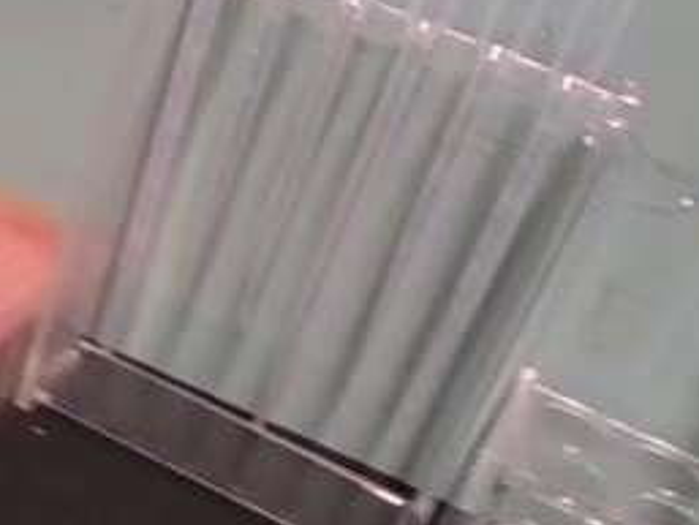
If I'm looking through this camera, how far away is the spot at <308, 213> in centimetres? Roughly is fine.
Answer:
About 42 centimetres.
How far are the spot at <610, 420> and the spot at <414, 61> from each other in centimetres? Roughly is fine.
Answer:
About 15 centimetres.
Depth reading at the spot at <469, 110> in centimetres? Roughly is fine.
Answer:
About 39 centimetres.
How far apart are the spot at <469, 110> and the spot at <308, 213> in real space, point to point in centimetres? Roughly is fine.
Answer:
About 7 centimetres.
